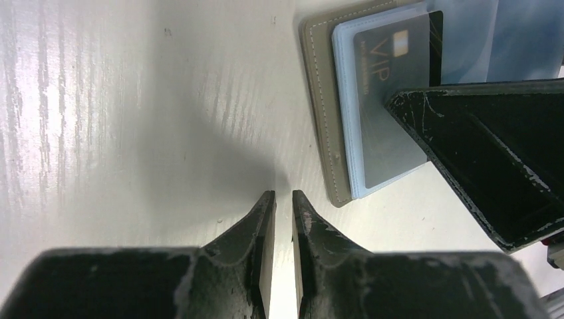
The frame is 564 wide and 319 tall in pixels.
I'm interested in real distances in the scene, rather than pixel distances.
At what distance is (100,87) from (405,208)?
0.634ft

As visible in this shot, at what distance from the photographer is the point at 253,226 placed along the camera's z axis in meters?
0.094

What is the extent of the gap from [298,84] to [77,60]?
86 millimetres

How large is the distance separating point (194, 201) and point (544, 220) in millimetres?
136

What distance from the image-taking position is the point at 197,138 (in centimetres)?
12.3

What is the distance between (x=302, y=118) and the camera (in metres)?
0.143

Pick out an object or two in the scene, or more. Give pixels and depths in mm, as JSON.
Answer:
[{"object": "wallet", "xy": [320, 100], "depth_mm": 143}, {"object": "grey credit card marked VIP", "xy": [387, 146], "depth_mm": 159}]

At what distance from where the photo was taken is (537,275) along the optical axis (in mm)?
393

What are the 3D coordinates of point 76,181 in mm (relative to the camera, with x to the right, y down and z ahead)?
(-79, 8, 108)

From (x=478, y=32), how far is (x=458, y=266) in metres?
0.183

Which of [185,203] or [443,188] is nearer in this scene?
[185,203]

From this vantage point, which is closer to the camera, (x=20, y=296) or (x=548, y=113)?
(x=20, y=296)

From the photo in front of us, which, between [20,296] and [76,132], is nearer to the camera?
[20,296]

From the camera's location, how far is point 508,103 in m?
0.107

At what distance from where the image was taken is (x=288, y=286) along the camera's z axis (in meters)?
0.178

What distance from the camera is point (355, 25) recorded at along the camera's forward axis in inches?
4.98

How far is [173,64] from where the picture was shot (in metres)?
0.110

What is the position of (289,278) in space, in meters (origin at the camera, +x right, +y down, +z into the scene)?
(0.002, 0.073, 0.176)
